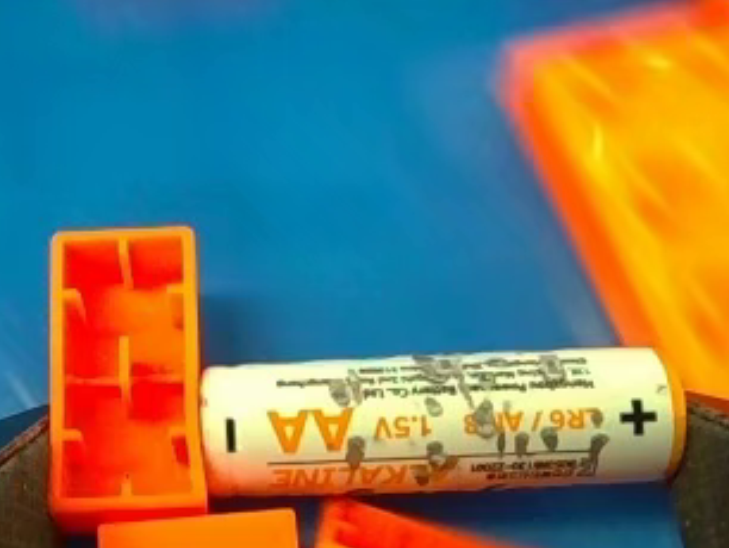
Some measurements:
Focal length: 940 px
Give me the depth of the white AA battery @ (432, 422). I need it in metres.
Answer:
It's roughly 0.102 metres from the lens.
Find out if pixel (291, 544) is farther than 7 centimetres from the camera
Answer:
yes
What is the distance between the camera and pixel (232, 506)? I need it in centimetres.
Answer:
Roughly 10.3 centimetres.
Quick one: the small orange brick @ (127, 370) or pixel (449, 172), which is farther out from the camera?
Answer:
The more distant is pixel (449, 172).
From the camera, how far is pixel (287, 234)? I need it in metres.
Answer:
Roughly 0.125 metres from the viewpoint.
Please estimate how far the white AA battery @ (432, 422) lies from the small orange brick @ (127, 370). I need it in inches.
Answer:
Approximately 1.3 inches.
